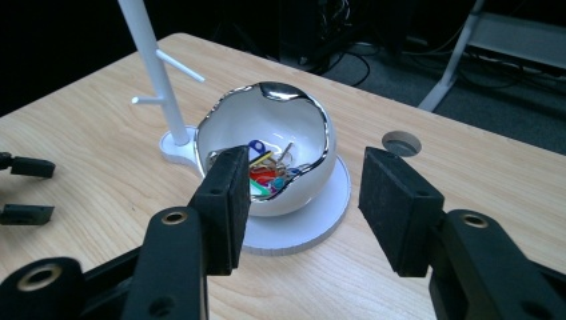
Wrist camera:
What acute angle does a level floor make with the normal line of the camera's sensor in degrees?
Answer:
47 degrees
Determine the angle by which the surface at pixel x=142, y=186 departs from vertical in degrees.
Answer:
90 degrees
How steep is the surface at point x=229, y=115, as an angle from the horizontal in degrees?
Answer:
87 degrees
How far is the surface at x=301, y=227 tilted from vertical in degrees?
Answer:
89 degrees
